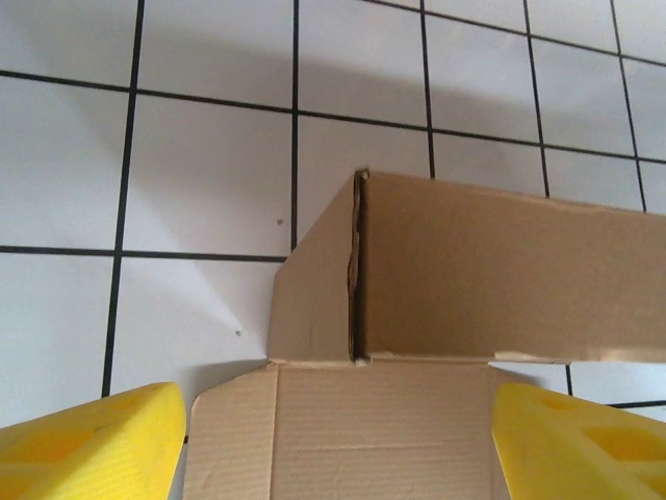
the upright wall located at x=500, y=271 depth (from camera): 4.4 inches
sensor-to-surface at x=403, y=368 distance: 10.3 inches
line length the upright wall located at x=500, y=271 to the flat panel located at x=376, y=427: 6.8 inches
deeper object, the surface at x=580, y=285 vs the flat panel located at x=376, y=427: the flat panel located at x=376, y=427
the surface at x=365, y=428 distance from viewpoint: 9.7 inches
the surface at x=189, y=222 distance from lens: 9.5 inches
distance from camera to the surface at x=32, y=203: 8.7 inches
